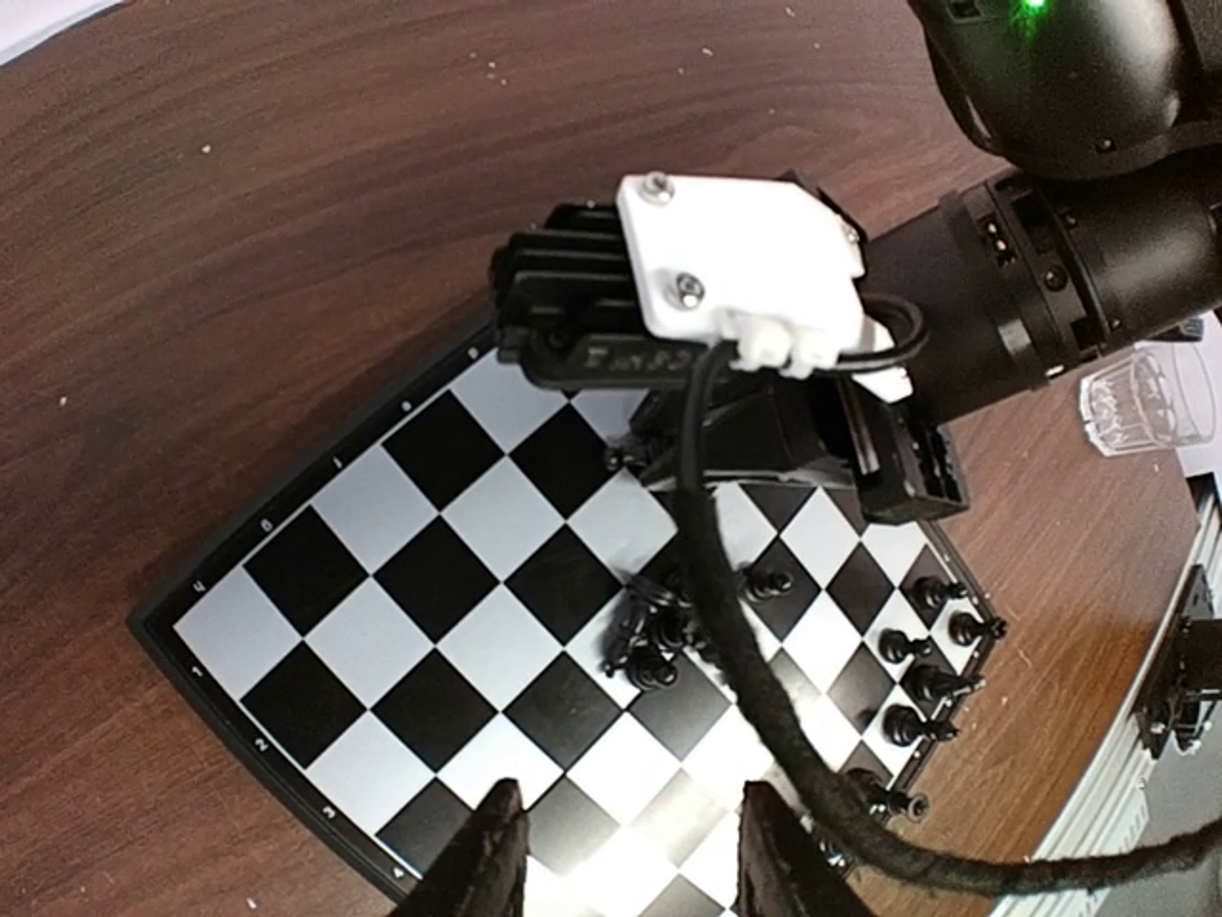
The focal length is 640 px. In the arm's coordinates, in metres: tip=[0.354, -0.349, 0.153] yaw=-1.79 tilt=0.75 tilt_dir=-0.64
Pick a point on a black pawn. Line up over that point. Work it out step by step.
Black pawn: pixel (969, 629)
Going straight down, the gripper lands at: (504, 717)
Gap right in the image ≈ 0.224 m
Gap up in the image ≈ 0.027 m
Image right, in the arm's axes = (cos(yaw), sin(yaw)) = (cos(-1.79), sin(-1.79)) = (-0.217, -0.976)
Image up, in the arm's axes = (-sin(yaw), cos(yaw)) = (0.976, -0.217)
Move = gap right * image right + gap up * image up = 0.224 * (-0.217, -0.976) + 0.027 * (0.976, -0.217) = (-0.022, -0.224) m
Goal = tip + move = (0.354, -0.349) + (-0.022, -0.224) = (0.332, -0.573) m
Length of the move = sqrt((-0.022)^2 + (-0.224)^2) = 0.225 m
Lined up before moving (within 0.02 m)? 0.225 >= 0.02, so no
